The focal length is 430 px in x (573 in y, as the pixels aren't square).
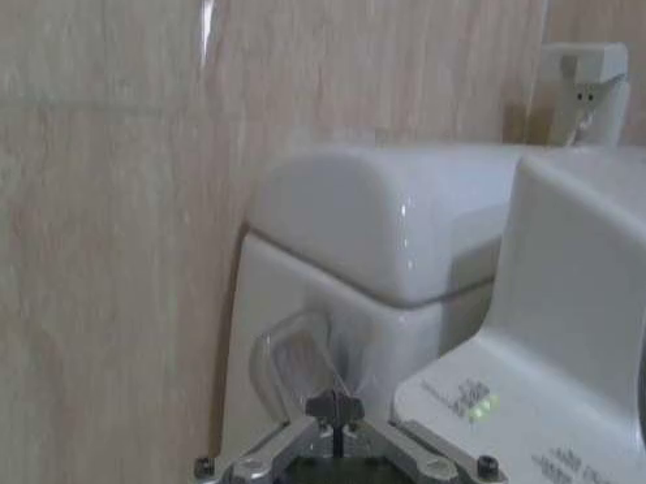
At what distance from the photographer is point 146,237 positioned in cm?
27.7

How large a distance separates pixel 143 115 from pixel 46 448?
0.16 meters

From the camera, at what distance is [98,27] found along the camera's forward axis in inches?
9.58

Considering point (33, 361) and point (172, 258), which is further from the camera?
point (172, 258)

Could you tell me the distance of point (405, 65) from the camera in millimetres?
475

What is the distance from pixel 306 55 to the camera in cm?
36.4

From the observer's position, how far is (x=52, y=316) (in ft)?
0.79

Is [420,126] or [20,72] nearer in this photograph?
[20,72]

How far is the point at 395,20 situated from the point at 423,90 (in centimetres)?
8.4

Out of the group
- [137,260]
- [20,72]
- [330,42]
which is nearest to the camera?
[20,72]

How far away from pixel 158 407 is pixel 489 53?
567 mm

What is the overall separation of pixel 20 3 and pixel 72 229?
90 millimetres

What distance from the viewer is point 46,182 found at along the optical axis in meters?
0.23

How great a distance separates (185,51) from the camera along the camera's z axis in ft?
0.93

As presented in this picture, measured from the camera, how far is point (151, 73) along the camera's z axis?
268 millimetres

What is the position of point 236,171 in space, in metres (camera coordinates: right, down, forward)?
(-0.067, -0.040, 0.325)

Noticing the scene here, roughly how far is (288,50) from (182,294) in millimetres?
169

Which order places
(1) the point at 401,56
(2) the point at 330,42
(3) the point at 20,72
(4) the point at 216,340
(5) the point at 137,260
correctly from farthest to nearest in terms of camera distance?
1. (1) the point at 401,56
2. (2) the point at 330,42
3. (4) the point at 216,340
4. (5) the point at 137,260
5. (3) the point at 20,72

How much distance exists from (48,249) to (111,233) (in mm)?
35

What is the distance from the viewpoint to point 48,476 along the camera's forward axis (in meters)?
0.24

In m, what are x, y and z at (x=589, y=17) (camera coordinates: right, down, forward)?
(0.443, -0.279, 0.721)

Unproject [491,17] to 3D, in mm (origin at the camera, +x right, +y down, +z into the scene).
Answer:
(237, -237, 611)

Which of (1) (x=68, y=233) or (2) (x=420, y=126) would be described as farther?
(2) (x=420, y=126)
